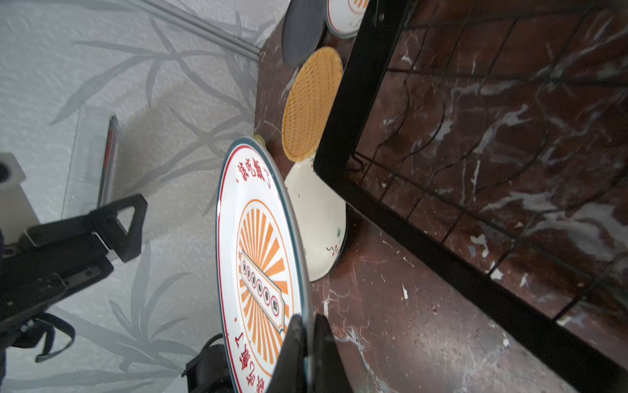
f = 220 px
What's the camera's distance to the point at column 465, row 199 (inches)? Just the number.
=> 7.6
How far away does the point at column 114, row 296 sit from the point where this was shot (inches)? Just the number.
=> 22.5
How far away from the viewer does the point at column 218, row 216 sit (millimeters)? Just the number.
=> 224
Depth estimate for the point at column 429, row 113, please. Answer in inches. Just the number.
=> 8.9
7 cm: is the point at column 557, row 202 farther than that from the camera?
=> Yes
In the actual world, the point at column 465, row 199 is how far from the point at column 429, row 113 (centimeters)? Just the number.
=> 9.0
